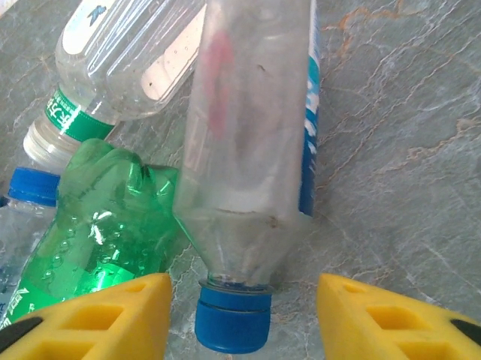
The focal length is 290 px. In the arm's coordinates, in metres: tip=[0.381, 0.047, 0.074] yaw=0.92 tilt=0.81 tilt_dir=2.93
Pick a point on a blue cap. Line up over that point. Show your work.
Blue cap: pixel (233, 319)
Where the gripper would land: (263, 283)
Gap right in the picture ≈ -0.011 m
Gap up in the picture ≈ -0.012 m
Picture right, in the arm's axes = (cos(yaw), sin(yaw)) = (cos(0.92), sin(0.92)) = (0.606, 0.796)
Picture up, in the arm's axes = (-sin(yaw), cos(yaw)) = (-0.796, 0.606)
Move = gap right * picture right + gap up * picture up = -0.011 * (0.606, 0.796) + (-0.012) * (-0.796, 0.606) = (0.003, -0.016) m
New position = tip + move = (0.381, 0.047) + (0.003, -0.016) = (0.384, 0.031) m
Length of the move = sqrt(0.003^2 + (-0.016)^2) = 0.016 m
Lined up already (within 0.02 m)? 0.016 < 0.02, so yes
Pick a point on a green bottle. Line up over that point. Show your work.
Green bottle: pixel (98, 225)
Where the gripper would land: (263, 283)
Gap right in the picture ≈ -0.067 m
Gap up in the picture ≈ 0.023 m
Picture right, in the arm's axes = (cos(yaw), sin(yaw)) = (cos(0.92), sin(0.92)) = (0.606, 0.796)
Picture up, in the arm's axes = (-sin(yaw), cos(yaw)) = (-0.796, 0.606)
Move = gap right * picture right + gap up * picture up = -0.067 * (0.606, 0.796) + 0.023 * (-0.796, 0.606) = (-0.059, -0.039) m
New position = tip + move = (0.381, 0.047) + (-0.059, -0.039) = (0.322, 0.008) m
Length of the move = sqrt((-0.059)^2 + (-0.039)^2) = 0.071 m
Lined up already (within 0.02 m)? 0.071 >= 0.02, so no
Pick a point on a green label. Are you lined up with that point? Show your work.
Green label: pixel (75, 117)
Where the gripper would land: (263, 283)
Gap right in the picture ≈ -0.117 m
Gap up in the picture ≈ 0.091 m
Picture right, in the arm's axes = (cos(yaw), sin(yaw)) = (cos(0.92), sin(0.92)) = (0.606, 0.796)
Picture up, in the arm's axes = (-sin(yaw), cos(yaw)) = (-0.796, 0.606)
Move = gap right * picture right + gap up * picture up = -0.117 * (0.606, 0.796) + 0.091 * (-0.796, 0.606) = (-0.143, -0.038) m
New position = tip + move = (0.381, 0.047) + (-0.143, -0.038) = (0.238, 0.009) m
Length of the move = sqrt((-0.143)^2 + (-0.038)^2) = 0.148 m
Lined up (within 0.02 m)? 0.148 >= 0.02, so no
